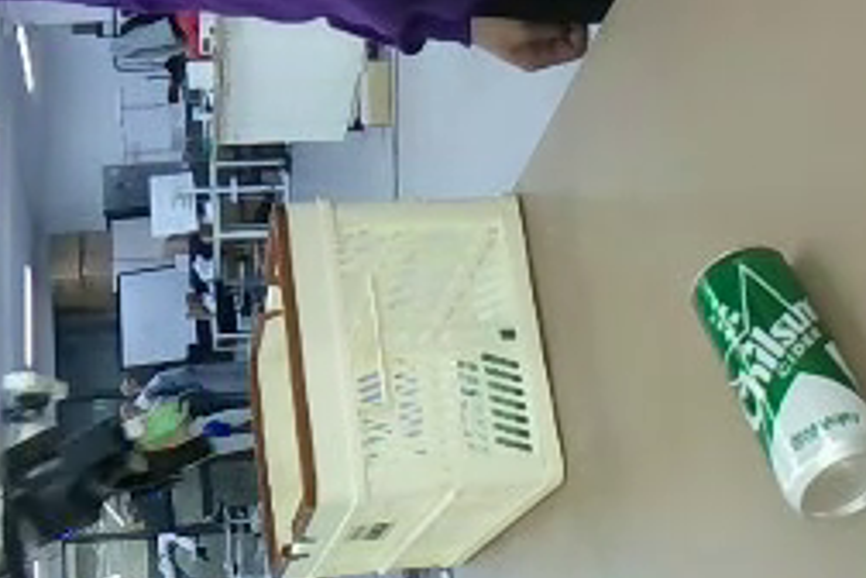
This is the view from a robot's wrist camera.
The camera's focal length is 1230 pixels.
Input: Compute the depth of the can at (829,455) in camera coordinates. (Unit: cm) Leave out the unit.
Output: 50.5
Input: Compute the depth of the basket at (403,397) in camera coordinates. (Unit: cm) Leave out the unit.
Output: 95.4
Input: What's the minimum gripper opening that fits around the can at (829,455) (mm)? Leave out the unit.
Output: 50
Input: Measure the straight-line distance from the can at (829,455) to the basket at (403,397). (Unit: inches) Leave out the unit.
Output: 19.2
